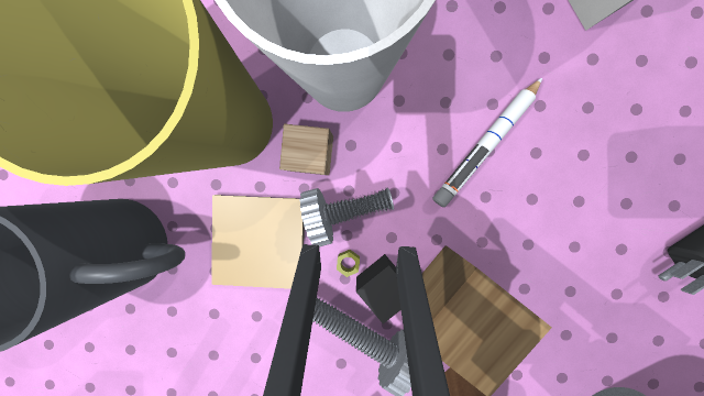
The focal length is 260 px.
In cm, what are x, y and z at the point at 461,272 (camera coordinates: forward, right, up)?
(15.1, 6.3, -4.3)

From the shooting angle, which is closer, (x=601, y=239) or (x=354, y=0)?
(x=354, y=0)

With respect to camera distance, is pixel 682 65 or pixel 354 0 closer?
pixel 354 0

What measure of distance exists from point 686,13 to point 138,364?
1.556 ft

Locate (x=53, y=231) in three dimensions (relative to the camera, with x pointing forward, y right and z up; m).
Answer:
(0.132, -0.151, -0.017)

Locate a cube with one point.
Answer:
[380,288]

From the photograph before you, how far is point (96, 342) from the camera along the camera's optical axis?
0.206 metres

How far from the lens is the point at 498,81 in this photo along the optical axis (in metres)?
0.185

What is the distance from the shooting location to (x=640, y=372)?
0.194 meters

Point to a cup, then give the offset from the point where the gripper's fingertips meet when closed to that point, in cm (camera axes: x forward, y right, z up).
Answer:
(331, 36), offset (8.5, -1.7, 13.5)

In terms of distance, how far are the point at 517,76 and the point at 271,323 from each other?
0.256 metres

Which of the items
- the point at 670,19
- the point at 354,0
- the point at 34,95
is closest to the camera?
the point at 34,95

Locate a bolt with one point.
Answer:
[337, 212]

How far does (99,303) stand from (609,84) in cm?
36.4

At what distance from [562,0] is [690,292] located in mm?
211

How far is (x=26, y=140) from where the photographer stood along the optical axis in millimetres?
98

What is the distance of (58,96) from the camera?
11.6 cm

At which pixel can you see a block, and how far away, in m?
(306,150), 0.164 m

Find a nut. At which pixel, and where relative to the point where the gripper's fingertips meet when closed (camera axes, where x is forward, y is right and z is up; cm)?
[345, 270], offset (9.3, -0.7, -3.1)

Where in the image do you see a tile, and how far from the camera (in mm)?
(255, 241), 191 mm

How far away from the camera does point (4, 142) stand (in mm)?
91

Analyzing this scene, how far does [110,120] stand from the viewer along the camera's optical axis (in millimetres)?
136

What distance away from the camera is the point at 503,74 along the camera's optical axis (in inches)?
7.28
